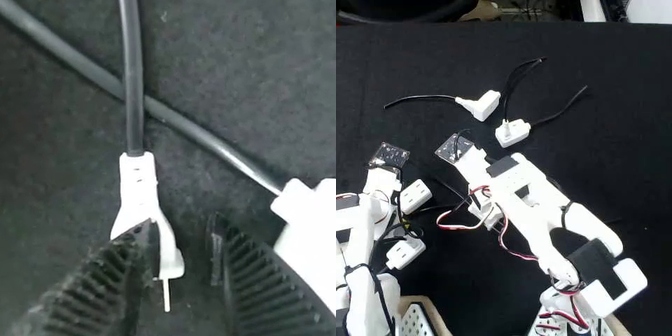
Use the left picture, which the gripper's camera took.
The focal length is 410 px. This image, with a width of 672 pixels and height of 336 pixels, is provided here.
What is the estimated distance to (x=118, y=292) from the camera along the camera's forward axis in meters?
0.098

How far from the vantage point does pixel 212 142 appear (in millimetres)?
110

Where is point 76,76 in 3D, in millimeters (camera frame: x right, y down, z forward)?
(-23, -23, 107)

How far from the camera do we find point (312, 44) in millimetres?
99

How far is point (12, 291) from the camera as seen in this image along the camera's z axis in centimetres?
13.7

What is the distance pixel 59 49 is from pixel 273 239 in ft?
0.262

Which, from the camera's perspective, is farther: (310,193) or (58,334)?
(310,193)

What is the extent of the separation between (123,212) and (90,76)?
4.0 centimetres

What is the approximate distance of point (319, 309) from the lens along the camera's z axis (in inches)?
3.54

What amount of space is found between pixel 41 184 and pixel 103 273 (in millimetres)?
34

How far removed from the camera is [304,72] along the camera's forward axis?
102 millimetres

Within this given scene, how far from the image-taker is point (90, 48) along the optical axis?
4.11 inches

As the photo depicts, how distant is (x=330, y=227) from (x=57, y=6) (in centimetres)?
8.9

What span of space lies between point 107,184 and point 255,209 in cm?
4.3

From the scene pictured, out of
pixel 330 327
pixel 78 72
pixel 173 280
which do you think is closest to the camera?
pixel 330 327

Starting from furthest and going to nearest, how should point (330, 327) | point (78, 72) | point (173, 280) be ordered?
point (173, 280) → point (78, 72) → point (330, 327)

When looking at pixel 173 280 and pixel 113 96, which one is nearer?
pixel 113 96

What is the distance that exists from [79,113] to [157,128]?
2.1 centimetres

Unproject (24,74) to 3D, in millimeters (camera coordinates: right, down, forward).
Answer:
(-37, -24, 108)

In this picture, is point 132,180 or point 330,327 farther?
point 132,180

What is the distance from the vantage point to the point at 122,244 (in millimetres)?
116

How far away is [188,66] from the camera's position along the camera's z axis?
10.4 cm

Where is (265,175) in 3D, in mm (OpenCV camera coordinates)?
(27, 2, 112)
